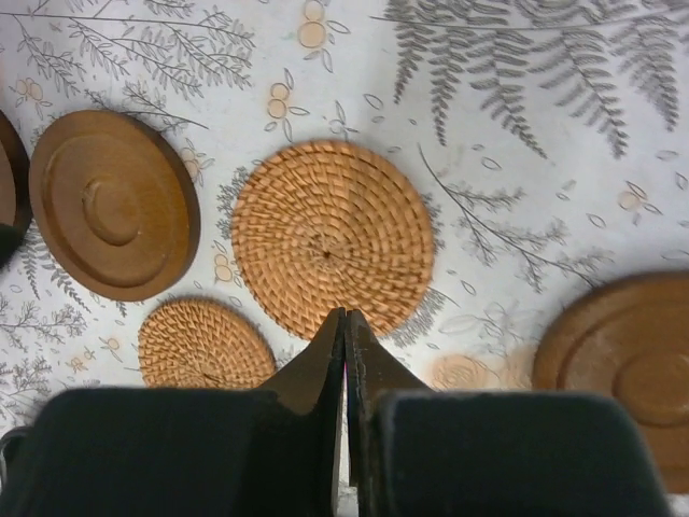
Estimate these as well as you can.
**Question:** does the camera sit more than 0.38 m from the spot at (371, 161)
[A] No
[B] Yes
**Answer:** A

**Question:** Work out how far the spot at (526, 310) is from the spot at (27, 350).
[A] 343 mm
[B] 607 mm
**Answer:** A

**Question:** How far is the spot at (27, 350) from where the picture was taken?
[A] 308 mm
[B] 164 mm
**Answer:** A

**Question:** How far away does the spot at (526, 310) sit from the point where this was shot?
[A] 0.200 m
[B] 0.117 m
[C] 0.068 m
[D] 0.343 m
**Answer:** A

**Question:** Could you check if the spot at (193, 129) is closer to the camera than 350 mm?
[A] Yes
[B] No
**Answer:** A

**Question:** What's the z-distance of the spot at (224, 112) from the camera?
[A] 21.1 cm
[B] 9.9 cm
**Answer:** A

